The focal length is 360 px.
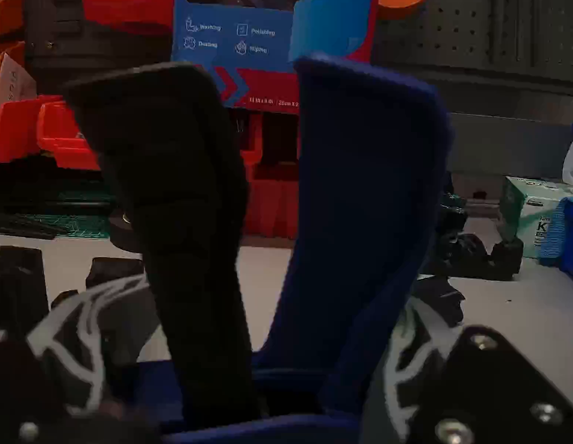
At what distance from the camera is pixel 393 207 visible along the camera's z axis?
0.244 ft

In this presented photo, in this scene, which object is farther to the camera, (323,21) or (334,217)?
(323,21)

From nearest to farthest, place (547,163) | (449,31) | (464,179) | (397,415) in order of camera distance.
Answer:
(397,415), (449,31), (547,163), (464,179)

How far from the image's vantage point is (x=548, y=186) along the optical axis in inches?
18.03

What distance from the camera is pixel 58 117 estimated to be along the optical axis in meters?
0.355

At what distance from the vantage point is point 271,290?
32.8 centimetres

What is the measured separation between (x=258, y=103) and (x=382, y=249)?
0.877 feet

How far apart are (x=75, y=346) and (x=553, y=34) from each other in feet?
2.200

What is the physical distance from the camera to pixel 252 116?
348mm

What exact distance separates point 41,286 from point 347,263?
241 mm

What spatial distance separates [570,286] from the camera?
0.364 meters

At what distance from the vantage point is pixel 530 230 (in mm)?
423

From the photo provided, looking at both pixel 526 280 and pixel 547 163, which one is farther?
pixel 547 163

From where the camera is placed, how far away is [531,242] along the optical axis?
1.393 ft

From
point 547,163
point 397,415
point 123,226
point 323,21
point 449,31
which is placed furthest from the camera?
point 547,163

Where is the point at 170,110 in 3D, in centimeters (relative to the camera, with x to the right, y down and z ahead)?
(-2.0, -1.9, 6.0)

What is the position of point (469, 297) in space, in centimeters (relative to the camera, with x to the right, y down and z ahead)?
(16.9, 7.1, 34.0)

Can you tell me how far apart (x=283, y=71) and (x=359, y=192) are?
10.44 inches

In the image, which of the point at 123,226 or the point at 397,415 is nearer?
the point at 397,415

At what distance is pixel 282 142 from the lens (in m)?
0.387

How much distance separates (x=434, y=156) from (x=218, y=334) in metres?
0.059

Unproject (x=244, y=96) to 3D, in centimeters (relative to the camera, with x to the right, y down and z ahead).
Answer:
(-3.6, -11.3, 31.3)
